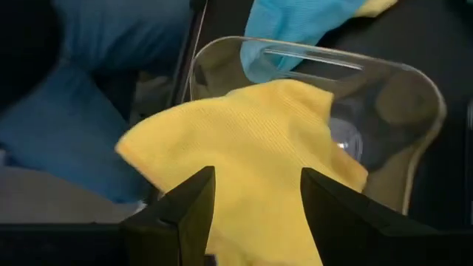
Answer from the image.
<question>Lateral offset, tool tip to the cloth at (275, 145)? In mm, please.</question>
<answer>Just about 15 millimeters right.</answer>
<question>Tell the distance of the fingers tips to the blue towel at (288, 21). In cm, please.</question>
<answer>My estimate: 19.8 centimeters.</answer>
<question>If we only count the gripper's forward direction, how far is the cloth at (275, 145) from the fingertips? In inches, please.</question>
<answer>Approximately 2.2 inches.</answer>
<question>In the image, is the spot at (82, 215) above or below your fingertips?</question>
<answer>In the image, the spot at (82, 215) is below the fingertips.</answer>
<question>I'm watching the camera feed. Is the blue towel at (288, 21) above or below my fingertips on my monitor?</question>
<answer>The blue towel at (288, 21) appears above the fingertips in the picture.</answer>
